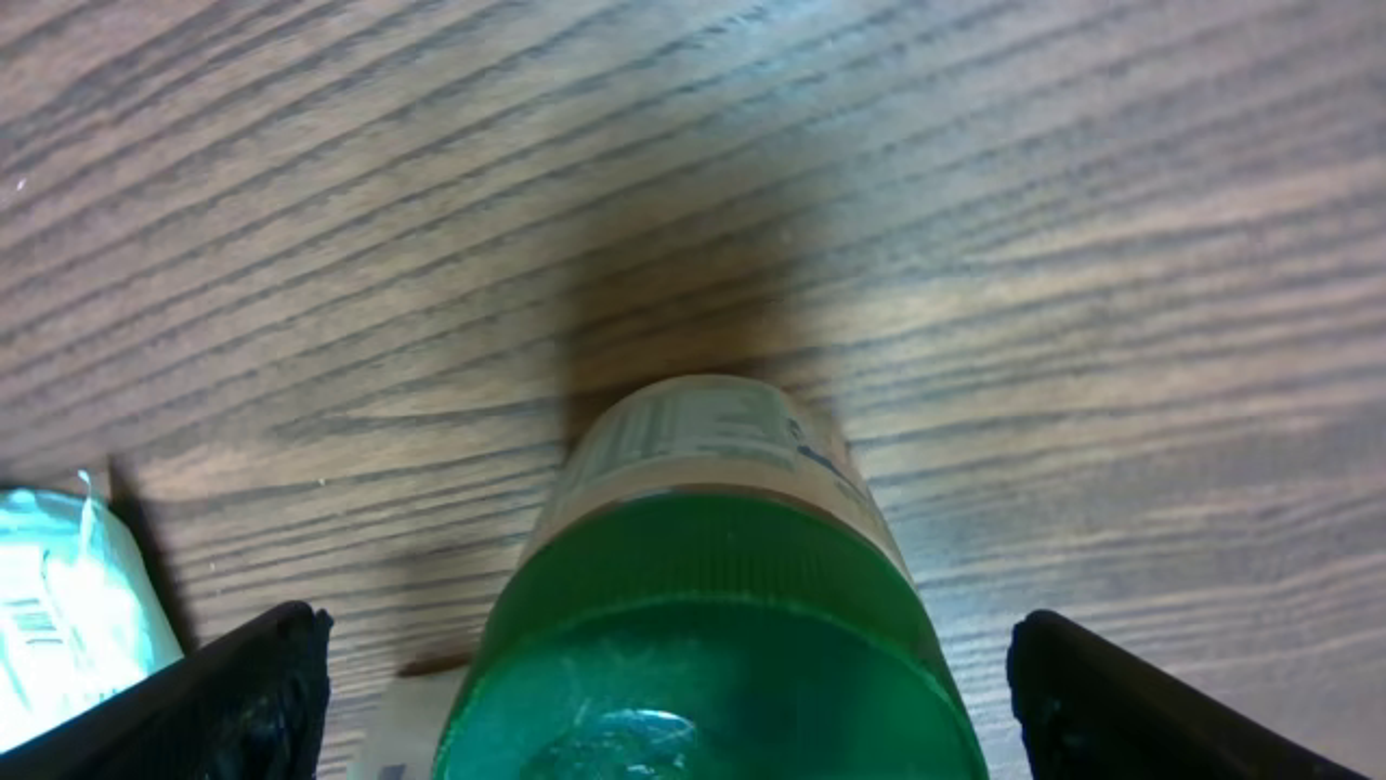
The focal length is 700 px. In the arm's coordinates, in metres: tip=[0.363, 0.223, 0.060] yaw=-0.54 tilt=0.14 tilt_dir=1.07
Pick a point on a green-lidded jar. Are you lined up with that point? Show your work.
Green-lidded jar: at (709, 642)
Where the gripper would land: (689, 456)
Error right in the picture ≈ 0.002 m
Error up in the picture ≈ 0.015 m, ignoring height (the point only appears below the landing spot because of the viewpoint)
Picture right, in the arm's axes = (cos(yaw), sin(yaw)) = (cos(-0.54), sin(-0.54)) = (0.858, -0.514)
Picture up, in the arm's axes = (-sin(yaw), cos(yaw)) = (0.514, 0.858)
Move = error right * picture right + error up * picture up = 0.002 * (0.858, -0.514) + 0.015 * (0.514, 0.858) = (0.009, 0.012) m
Target = tip + move = (0.363, 0.223) + (0.009, 0.012) = (0.372, 0.235) m
Length of the move = sqrt(0.009^2 + 0.012^2) = 0.015 m
Lined up (within 0.02 m)? 0.015 < 0.02, so yes
